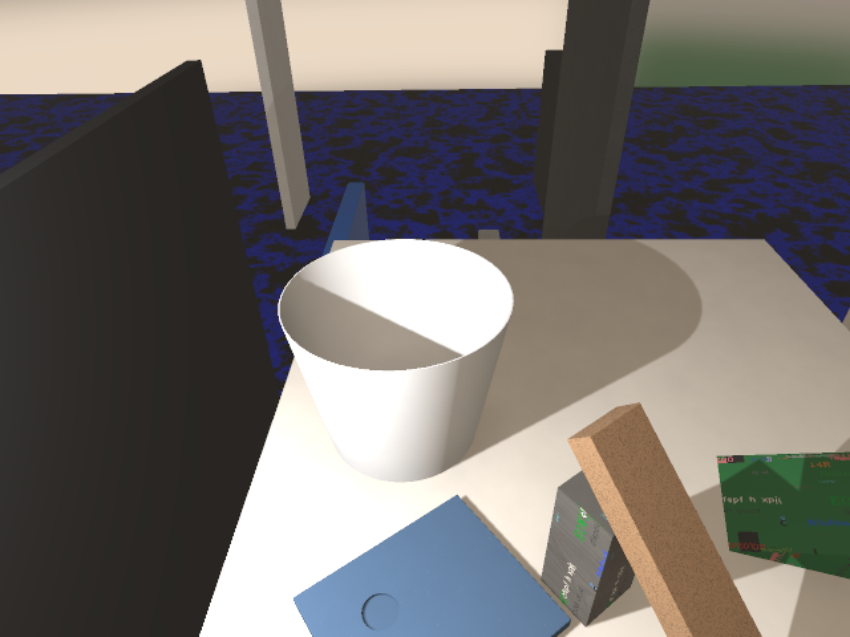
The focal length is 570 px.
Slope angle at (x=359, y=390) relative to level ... 81°
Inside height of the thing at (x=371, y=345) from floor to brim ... 163 mm
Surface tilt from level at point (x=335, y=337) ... 80°
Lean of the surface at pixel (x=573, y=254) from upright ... 90°
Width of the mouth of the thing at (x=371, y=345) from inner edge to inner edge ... 210 mm
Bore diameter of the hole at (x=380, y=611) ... 30 mm
